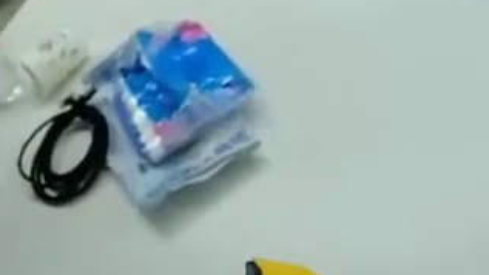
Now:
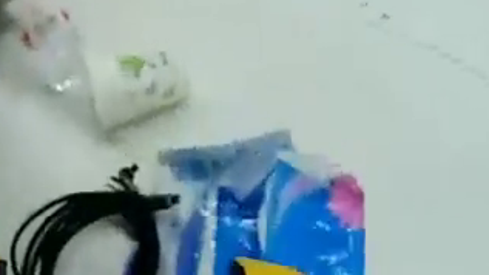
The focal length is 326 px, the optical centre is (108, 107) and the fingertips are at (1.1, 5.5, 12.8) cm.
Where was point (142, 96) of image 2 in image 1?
[59, 59]
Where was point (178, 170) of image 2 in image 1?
[96, 81]
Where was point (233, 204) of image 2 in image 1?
[132, 74]
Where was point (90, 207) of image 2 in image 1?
[59, 124]
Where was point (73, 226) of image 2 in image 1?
[54, 137]
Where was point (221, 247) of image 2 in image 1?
[137, 94]
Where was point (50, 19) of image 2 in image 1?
out of view
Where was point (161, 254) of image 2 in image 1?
[107, 121]
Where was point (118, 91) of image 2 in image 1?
[44, 63]
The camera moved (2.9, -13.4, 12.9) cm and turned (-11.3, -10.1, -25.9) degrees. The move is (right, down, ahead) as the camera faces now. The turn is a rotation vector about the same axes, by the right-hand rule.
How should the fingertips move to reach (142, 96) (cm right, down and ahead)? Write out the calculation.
Match in image 1: (59, 59)
Lens distortion: small
Without the rotation = (59, 59) rotated by (11.3, 10.1, 25.9) degrees = (156, -12)
Shift in y = -12 - 96 = -108 px
Pixels from centre = -12 - 107 = -119 px
Depth = (focal length × move down - pixels from centre × move ahead) / shift = (326 × (-13.4) - (-119) × 12.9) / (-108) = (-4368.4 - (-1535.1)) / (-108) = -2833.3 / (-108) = 26.2 cm
Right of the camera = (x - centre x) × depth / focal length = (142 - 108) × 26.2 / 326 = 2.7 cm
Down from the camera = (y - centre y) × depth / focal length = (96 - 107) × 26.2 / 326 = -0.9 cm
From the fingertips = (right, down, depth) - fingertips = (2.7, -0.9, 26.2) - (1.1, 5.5, 12.8) = (1.6, -6.4, 13.4) cm
Would closing now pinch that exact spot? no
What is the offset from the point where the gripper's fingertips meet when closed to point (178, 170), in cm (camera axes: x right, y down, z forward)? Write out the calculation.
Match in image 1: (96, 81)
Lens distortion: small
Without the rotation = (96, 81) rotated by (11.3, 10.1, 25.9) degrees = (181, 26)
Shift in y = 26 - 170 = -144 px
Pixels from centre = 26 - 107 = -81 px
Depth = (focal length × move down - pixels from centre × move ahead) / shift = (326 × (-13.4) - (-81) × 12.9) / (-144) = (-4368.4 - (-1044.9)) / (-144) = -3323.5 / (-144) = 23.1 cm
Right of the camera ≈ 5.1 cm
Down from the camera ≈ 4.6 cm
From the fingertips = (right, down, depth) - fingertips = (5.1, 4.6, 23.1) - (1.1, 5.5, 12.8) = (4.0, -0.9, 10.3) cm
Would closing now pinch that exact spot? no
